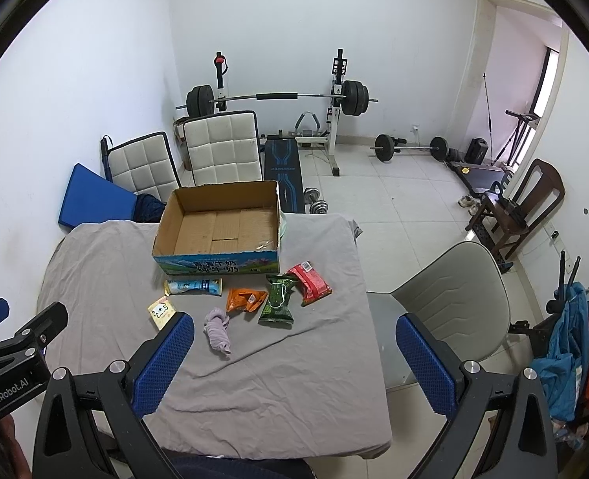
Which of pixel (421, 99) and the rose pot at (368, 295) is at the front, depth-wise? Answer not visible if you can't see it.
not visible
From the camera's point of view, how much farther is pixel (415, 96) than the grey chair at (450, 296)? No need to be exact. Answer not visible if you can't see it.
1.3 m
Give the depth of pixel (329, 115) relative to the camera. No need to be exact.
2.0 m
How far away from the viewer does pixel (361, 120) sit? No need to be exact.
2.3 m
